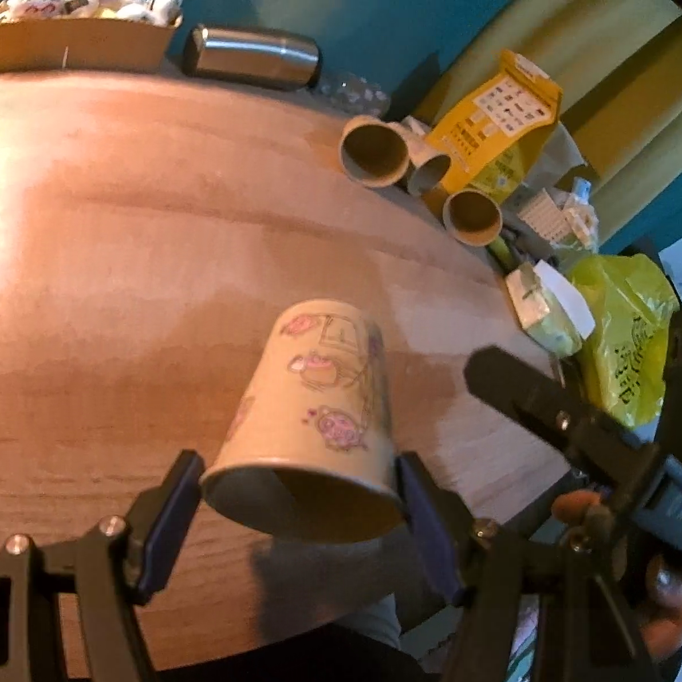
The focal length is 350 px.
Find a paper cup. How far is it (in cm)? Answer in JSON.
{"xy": [303, 465], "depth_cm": 8.7}
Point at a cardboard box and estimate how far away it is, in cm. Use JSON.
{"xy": [493, 134], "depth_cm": 34.9}
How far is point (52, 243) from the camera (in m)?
0.146
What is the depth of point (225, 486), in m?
0.120
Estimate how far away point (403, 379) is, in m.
0.231
